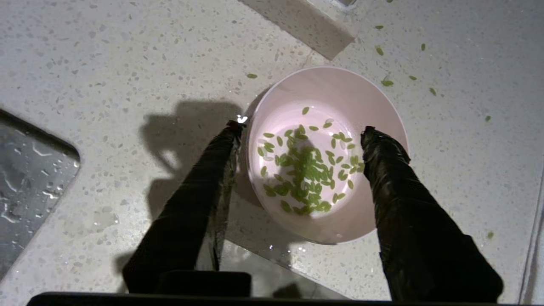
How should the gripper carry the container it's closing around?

Keep it level, grip gently

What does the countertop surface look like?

It's a pale surface with small speckles all over.

The pink bowl at (328, 216) — depth, in centimeters? Just the number.

22.9

Work out how far the surface at (143, 135) is from the camera's viewpoint. Give it in centimeters. Just the number.

20.3

Which is closer: the surface at (513, 213), the surface at (134, 112)?

surface at (134, 112)

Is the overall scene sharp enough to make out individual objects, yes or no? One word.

Yes

Need depth of the surface at (366, 40) from the camera. Give it in centimeters. Just the number.

27.9

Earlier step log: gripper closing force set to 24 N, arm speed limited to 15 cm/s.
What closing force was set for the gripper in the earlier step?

The gripper closing force was set to 24 N.

